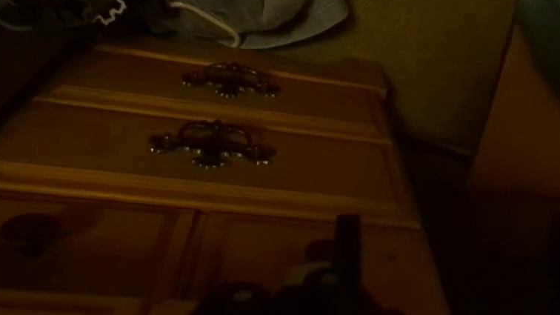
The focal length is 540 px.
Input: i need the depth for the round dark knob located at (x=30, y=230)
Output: 33.0 cm
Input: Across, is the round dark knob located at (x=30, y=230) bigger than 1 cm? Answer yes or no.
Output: yes
